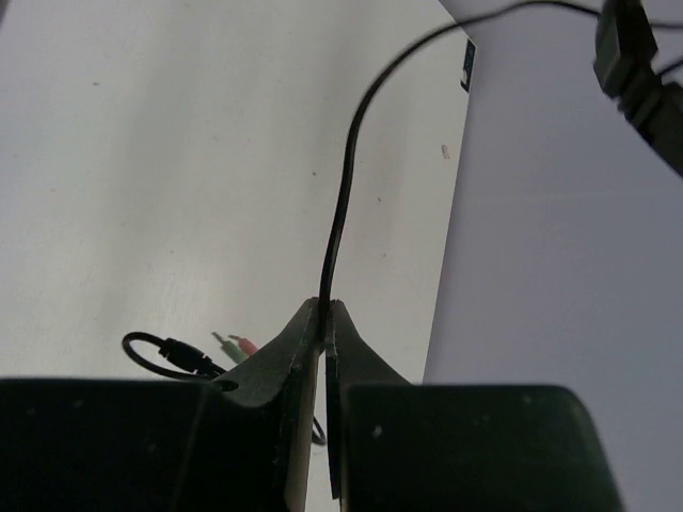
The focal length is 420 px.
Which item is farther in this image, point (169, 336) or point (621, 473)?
point (621, 473)

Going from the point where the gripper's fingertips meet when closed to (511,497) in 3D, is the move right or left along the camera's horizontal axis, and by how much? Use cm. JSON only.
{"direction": "right", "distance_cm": 1.9}

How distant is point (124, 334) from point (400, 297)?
1.447 feet

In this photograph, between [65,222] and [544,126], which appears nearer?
[65,222]

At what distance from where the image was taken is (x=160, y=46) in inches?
17.33

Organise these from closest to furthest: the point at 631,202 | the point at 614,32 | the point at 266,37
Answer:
the point at 614,32 → the point at 266,37 → the point at 631,202

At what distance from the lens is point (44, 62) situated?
37.2 cm

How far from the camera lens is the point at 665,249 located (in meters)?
0.573

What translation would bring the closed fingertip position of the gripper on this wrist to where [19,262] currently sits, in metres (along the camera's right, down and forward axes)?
(-0.276, -0.016, 0.212)

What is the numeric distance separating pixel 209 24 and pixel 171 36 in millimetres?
53

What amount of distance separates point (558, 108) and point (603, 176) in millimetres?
159

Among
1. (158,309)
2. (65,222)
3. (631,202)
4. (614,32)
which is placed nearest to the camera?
(614,32)

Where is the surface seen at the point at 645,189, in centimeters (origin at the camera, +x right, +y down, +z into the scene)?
(44.6, -10.8, 60.8)

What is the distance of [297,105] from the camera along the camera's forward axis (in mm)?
564

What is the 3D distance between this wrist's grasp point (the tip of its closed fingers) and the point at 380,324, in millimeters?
550

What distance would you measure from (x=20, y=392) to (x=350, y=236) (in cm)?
60.7

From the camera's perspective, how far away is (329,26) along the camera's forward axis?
600 millimetres

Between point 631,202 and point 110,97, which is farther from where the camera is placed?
point 631,202

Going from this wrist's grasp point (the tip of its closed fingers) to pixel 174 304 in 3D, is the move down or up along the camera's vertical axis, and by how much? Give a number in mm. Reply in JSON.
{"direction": "down", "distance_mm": 30}

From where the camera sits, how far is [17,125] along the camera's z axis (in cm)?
36.0

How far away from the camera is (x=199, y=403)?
34 millimetres

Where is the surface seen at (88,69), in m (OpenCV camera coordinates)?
(-0.242, -0.184, 0.395)

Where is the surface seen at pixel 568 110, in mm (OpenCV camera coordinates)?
(391, -263, 715)

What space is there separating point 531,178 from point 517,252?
0.135 m

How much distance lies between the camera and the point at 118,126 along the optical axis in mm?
414

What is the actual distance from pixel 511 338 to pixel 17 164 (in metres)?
0.691

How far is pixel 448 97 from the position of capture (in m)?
0.816
